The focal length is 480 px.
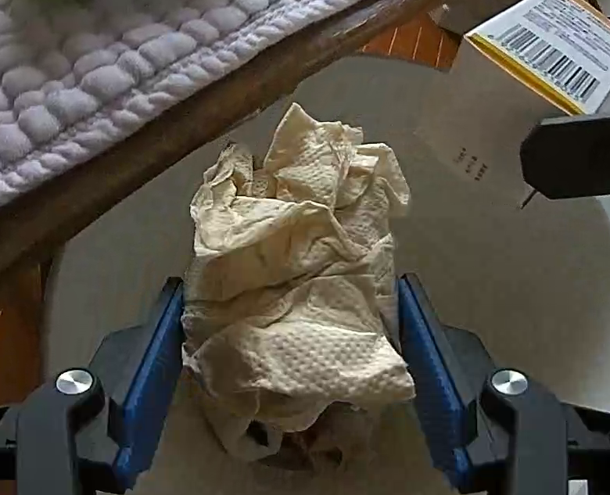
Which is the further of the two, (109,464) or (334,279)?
(334,279)

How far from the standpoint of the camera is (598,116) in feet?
0.261

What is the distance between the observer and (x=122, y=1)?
4.52 inches

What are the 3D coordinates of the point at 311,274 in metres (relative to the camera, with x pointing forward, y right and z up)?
(0.096, 0.001, -0.005)

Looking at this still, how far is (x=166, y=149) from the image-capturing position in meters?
0.111

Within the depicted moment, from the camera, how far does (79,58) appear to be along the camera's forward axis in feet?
0.348

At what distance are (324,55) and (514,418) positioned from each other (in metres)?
0.107

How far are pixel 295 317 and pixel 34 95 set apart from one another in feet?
0.268

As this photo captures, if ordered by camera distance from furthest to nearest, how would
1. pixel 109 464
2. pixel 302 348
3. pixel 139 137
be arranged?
pixel 139 137 > pixel 302 348 > pixel 109 464

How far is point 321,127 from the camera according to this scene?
0.357 ft

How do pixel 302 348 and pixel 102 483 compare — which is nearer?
pixel 102 483

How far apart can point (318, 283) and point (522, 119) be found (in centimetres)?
5.7

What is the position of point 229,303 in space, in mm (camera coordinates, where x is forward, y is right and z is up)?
(98, -15, -12)

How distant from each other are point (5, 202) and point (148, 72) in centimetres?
4.7

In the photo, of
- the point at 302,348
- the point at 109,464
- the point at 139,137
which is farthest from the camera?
the point at 139,137

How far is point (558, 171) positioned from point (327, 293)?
54mm

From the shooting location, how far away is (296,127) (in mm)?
107

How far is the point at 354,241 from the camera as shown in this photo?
0.099 m

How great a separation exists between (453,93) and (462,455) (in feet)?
0.259

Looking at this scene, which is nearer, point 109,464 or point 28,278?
point 109,464

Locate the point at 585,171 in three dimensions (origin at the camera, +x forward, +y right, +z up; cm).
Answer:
(8.6, 5.7, 1.4)

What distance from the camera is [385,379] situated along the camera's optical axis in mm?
87

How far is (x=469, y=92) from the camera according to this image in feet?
0.334
